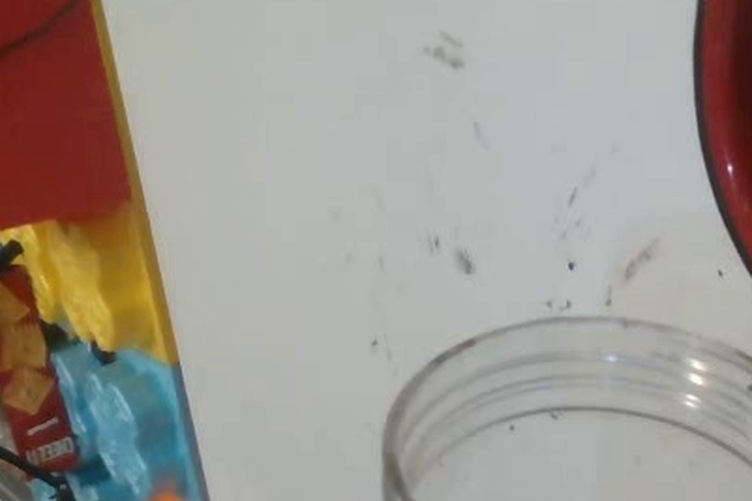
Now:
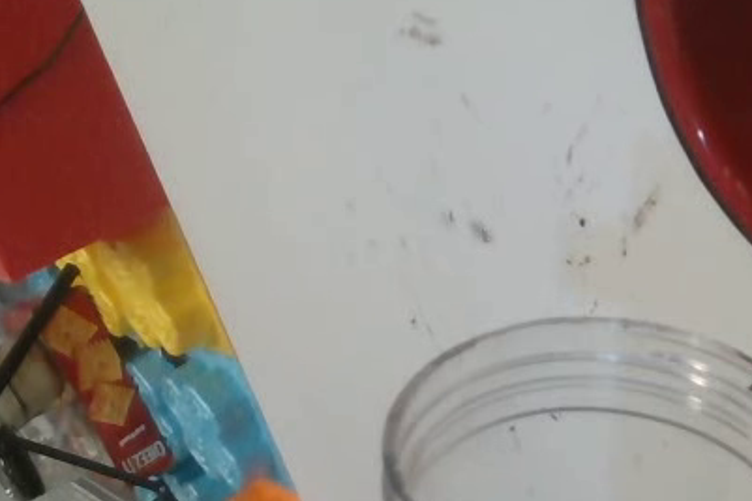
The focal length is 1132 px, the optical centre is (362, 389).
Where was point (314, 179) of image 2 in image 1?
[301, 184]
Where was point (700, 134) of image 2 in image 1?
[729, 167]
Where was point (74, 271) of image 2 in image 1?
[16, 248]
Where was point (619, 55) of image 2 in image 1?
[644, 104]
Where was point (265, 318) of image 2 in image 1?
[218, 319]
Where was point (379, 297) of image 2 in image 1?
[344, 314]
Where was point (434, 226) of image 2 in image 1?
[417, 249]
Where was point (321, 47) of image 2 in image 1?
[339, 53]
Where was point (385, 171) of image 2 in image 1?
[378, 187]
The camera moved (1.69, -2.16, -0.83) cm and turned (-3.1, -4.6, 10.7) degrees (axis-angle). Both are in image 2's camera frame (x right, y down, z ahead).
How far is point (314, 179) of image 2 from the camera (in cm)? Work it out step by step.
In image 1: (301, 184)
Lens distortion: small
Without the rotation = (301, 184) rotated by (3.1, 4.6, -10.7) degrees = (348, 128)
Disparity in y = 128 - 179 = -51 px
Pixels from centre = 128 - 389 = -261 px
Depth = (focal length · move down - pixels from centre · move ahead) / disparity = (1132 · (-2.16) - (-261) · (-0.83)) / (-51) = (-2445.12 - 216.63) / (-51) = -2661.75 / (-51) = 52.2 cm
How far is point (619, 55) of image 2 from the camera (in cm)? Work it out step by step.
In image 1: (644, 104)
Lens distortion: small
Without the rotation = (644, 104) rotated by (3.1, 4.6, -10.7) degrees = (681, -27)
Disparity in y = -27 - 55 = -82 px
Pixels from centre = -27 - 389 = -416 px
Depth = (focal length · move down - pixels from centre · move ahead) / disparity = (1132 · (-2.16) - (-416) · (-0.83)) / (-82) = (-2445.12 - 345.28) / (-82) = -2790.4 / (-82) = 34.0 cm
